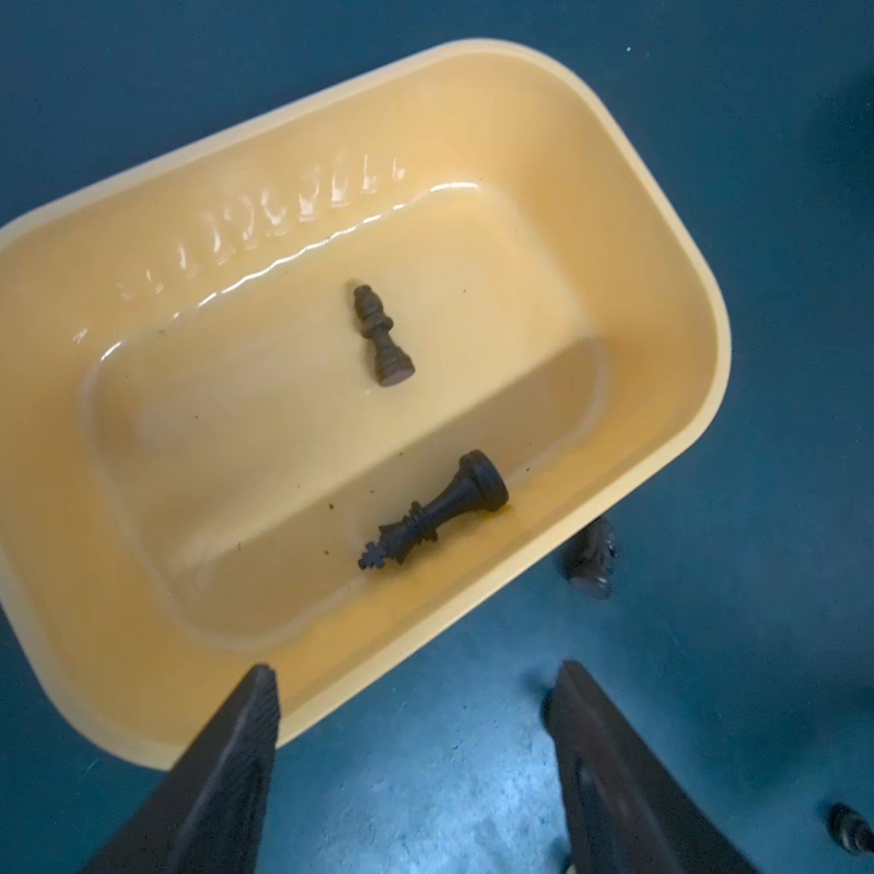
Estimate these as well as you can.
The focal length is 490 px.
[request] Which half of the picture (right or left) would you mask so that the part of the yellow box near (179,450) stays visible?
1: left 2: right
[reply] 2
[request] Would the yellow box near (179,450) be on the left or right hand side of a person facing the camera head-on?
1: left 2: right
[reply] 2
